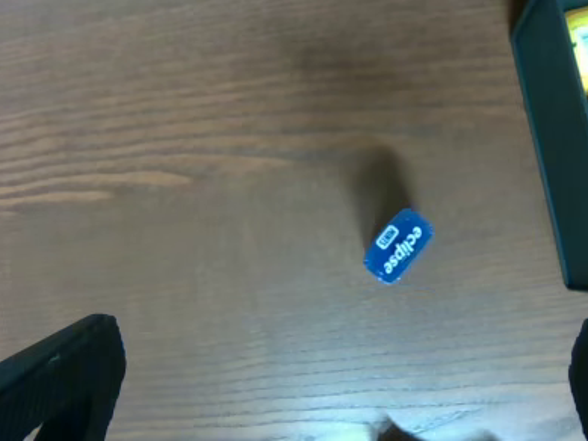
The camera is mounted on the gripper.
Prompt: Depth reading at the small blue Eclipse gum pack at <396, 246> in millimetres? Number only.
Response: 255

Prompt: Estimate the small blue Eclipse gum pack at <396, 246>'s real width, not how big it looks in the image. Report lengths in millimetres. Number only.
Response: 22

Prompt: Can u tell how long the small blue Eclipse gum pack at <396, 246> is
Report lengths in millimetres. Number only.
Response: 38

